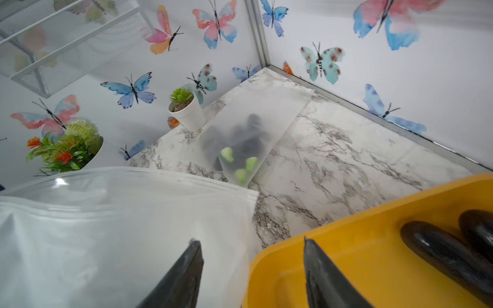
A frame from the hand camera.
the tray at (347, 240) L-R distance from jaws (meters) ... right 0.14
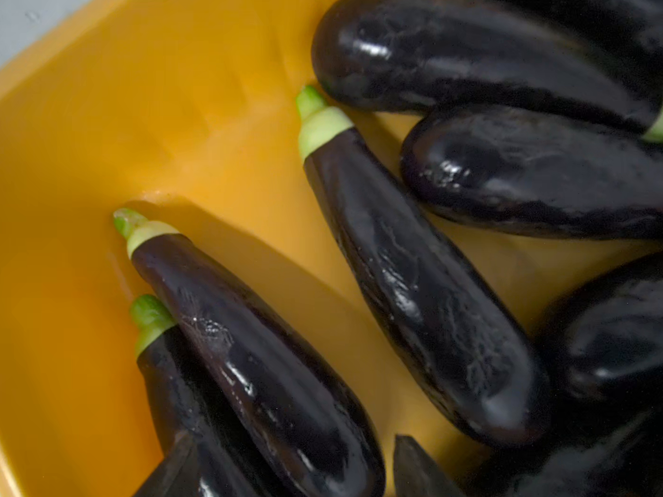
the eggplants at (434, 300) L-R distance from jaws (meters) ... right 0.05
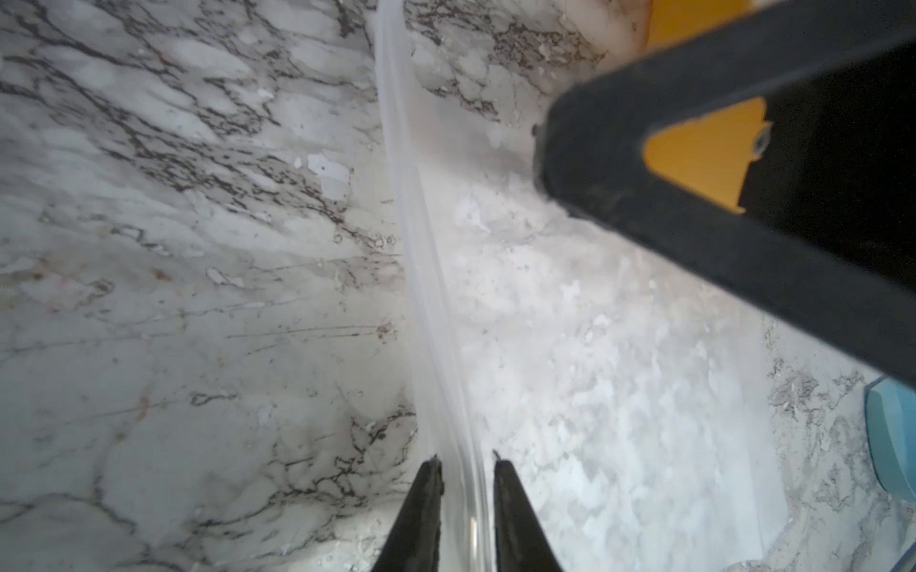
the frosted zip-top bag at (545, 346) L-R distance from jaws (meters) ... right 0.04
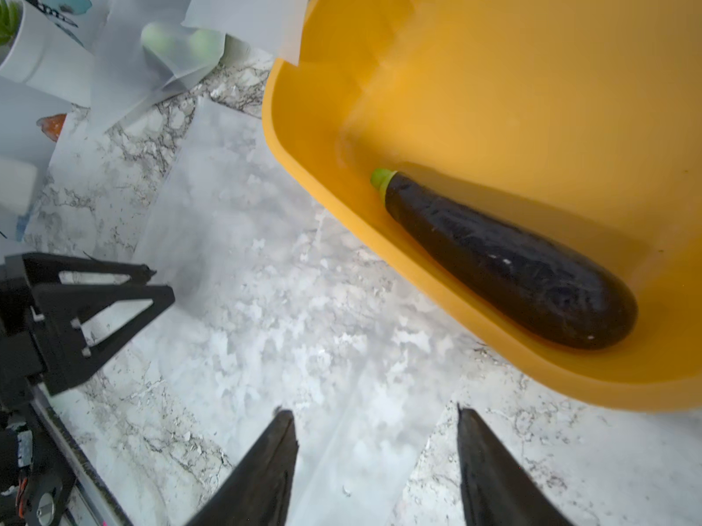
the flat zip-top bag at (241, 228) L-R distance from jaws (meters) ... left 0.12
